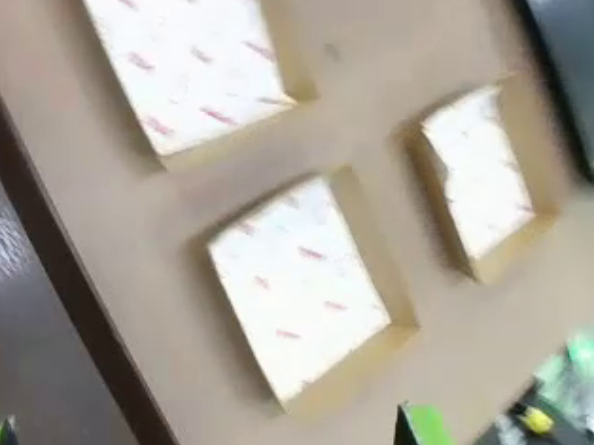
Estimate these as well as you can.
Q1. distance from camera to the spot at x=227, y=124?
A) 21 centimetres
B) 32 centimetres
C) 46 centimetres
D) 68 centimetres
A1. C) 46 centimetres

Q2. distance from camera to the spot at x=190, y=74?
A) 19 centimetres
B) 29 centimetres
C) 70 centimetres
D) 45 centimetres
A2. D) 45 centimetres

Q3. distance from camera to the spot at x=61, y=275?
A) 39 centimetres
B) 14 centimetres
C) 23 centimetres
D) 66 centimetres
A3. A) 39 centimetres

Q4. distance from camera to the spot at x=159, y=97?
A) 23 centimetres
B) 82 centimetres
C) 44 centimetres
D) 154 centimetres
A4. C) 44 centimetres

Q5. distance from camera to the spot at x=262, y=103?
A) 75 centimetres
B) 48 centimetres
C) 117 centimetres
A5. B) 48 centimetres

Q6. distance from camera to the spot at x=375, y=440?
A) 53 centimetres
B) 28 centimetres
A6. A) 53 centimetres

Q7. Depth to the spot at x=572, y=61, please.
A) 34 centimetres
B) 67 centimetres
A7. B) 67 centimetres

